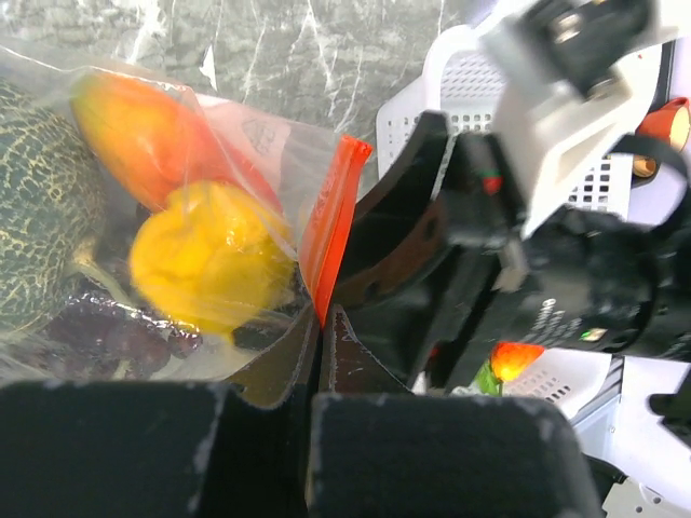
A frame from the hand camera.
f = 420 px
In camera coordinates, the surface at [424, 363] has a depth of 16 centimetres.
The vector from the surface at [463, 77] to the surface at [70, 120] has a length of 26 centimetres.
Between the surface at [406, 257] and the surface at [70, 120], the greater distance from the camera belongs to the surface at [70, 120].
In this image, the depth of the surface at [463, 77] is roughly 32 centimetres.
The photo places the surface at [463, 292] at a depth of 13 centimetres.
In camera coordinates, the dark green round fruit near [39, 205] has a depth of 22 centimetres.
